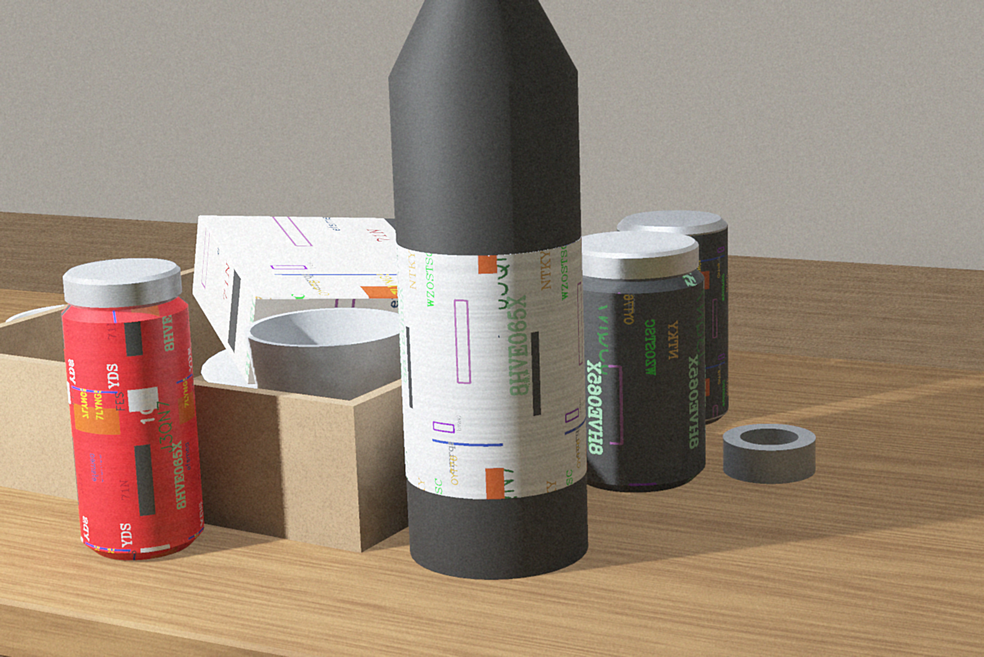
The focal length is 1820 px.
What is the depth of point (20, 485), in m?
1.011
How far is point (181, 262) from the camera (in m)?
5.977
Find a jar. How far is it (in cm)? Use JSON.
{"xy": [132, 408], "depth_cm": 87.2}
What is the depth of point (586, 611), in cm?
81.3
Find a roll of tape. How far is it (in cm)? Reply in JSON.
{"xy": [769, 453], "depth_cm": 97.4}
